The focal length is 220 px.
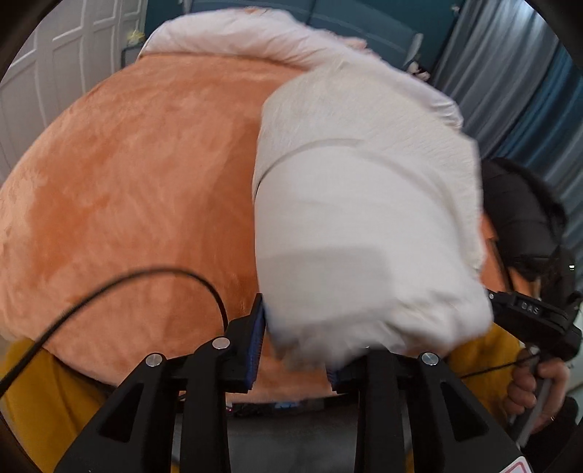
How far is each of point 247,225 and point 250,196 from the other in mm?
44

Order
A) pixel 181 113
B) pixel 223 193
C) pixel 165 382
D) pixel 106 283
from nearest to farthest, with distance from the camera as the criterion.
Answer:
pixel 165 382
pixel 106 283
pixel 223 193
pixel 181 113

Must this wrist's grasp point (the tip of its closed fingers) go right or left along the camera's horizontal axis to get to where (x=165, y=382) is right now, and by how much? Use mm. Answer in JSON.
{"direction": "left", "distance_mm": 44}

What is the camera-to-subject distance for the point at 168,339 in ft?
0.49

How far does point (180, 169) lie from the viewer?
25.5 centimetres

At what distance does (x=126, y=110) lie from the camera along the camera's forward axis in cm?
30.4

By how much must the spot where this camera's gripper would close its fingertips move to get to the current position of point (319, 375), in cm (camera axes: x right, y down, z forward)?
(2.3, 7.9, 4.0)

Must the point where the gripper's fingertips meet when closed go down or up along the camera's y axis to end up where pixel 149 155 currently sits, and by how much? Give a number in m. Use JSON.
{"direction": "up", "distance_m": 0.160}

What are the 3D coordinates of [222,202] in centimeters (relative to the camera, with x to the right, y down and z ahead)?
(-8.0, -4.7, 24.3)

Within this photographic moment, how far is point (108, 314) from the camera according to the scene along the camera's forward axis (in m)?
0.14

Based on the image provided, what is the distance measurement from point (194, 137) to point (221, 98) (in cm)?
18.1

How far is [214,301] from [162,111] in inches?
15.07

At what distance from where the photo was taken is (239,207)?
0.805 ft

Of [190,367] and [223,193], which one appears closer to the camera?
[190,367]

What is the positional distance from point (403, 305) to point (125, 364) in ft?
0.66

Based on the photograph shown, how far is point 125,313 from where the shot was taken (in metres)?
0.15

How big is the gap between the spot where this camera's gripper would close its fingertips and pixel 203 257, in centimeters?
11.0

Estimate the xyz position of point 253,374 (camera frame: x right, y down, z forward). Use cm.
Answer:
(-1.4, 4.8, 7.2)

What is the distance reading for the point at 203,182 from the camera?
0.832ft

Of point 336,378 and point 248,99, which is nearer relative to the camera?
point 336,378

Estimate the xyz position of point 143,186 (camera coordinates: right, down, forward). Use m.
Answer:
(-0.181, -0.069, 0.224)

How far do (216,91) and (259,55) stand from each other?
499 mm

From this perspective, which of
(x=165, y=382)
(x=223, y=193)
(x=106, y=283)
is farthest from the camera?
(x=223, y=193)

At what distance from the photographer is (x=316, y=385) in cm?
16.5

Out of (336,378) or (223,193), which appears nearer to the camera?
(336,378)

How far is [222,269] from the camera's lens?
0.20 m

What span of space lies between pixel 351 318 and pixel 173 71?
791mm
